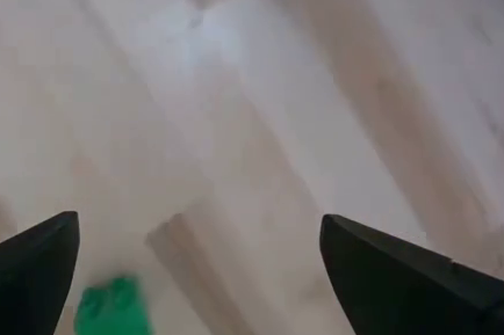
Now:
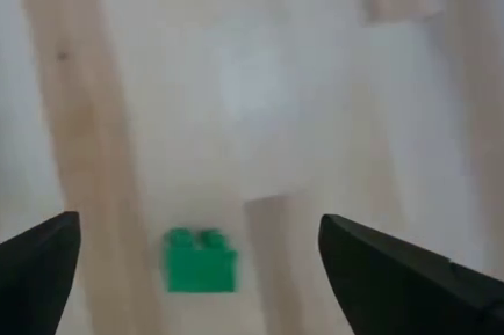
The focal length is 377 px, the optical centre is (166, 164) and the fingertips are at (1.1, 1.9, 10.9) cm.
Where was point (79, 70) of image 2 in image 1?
out of view
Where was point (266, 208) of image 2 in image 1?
[168, 232]
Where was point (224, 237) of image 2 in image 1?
[137, 279]
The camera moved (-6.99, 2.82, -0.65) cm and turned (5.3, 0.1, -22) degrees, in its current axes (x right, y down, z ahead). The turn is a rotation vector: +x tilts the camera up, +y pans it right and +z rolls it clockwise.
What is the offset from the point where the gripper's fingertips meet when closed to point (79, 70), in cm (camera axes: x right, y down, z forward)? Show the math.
Same point in image 1: out of view, so can't triangulate
Depth by eye ≈ 19.3 cm
Right of the camera = (x - centre x) * depth / focal length = (79 - 166) * 19.3 / 377 = -4.5 cm
Down from the camera = (y - centre y) * depth / focal length = (70 - 164) * 19.3 / 377 = -4.8 cm
Offset = (right, down, depth) - fingertips = (-4.5, -4.8, 19.3) - (1.1, 1.9, 10.9) = (-5.6, -6.7, 8.4) cm
Between the fingers? no
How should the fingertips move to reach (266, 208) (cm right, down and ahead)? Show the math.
Same point in image 1: (168, 232)
Lens distortion: small
With the camera's turn undone = (168, 232) rotated by (-5.3, -0.1, 22) degrees = (135, 263)
Disparity in x = 135 - 266 = -131 px
Pixels from centre = 135 - 166 = -31 px
Depth = (focal length * move right - pixels from centre * move ahead) / disparity = (377 * (-6.99) - (-31) * (-0.65)) / (-131) = (-2635.23 - 20.15) / (-131) = -2655.38 / (-131) = 20.3 cm
Right of the camera = (x - centre x) * depth / focal length = (266 - 166) * 20.3 / 377 = 5.4 cm
Down from the camera = (y - centre y) * depth / focal length = (208 - 164) * 20.3 / 377 = 2.4 cm
Offset = (right, down, depth) - fingertips = (5.4, 2.4, 20.3) - (1.1, 1.9, 10.9) = (4.3, 0.5, 9.4) cm
Between the fingers? no
